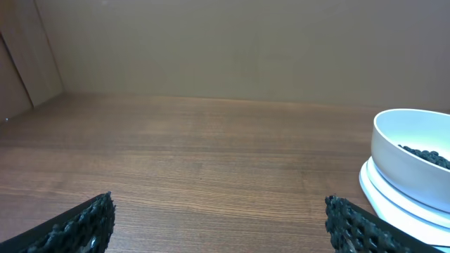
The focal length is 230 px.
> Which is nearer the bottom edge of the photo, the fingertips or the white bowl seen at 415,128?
The fingertips.
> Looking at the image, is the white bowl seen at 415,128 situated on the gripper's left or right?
right
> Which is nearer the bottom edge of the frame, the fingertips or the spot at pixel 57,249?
The spot at pixel 57,249.
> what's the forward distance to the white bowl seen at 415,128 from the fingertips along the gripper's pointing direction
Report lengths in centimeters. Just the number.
24.0
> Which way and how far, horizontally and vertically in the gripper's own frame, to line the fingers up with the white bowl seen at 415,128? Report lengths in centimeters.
right 29.0; down 8.3
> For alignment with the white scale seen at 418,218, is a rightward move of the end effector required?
Yes.
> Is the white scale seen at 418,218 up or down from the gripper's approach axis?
down
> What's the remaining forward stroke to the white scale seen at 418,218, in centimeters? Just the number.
12.0
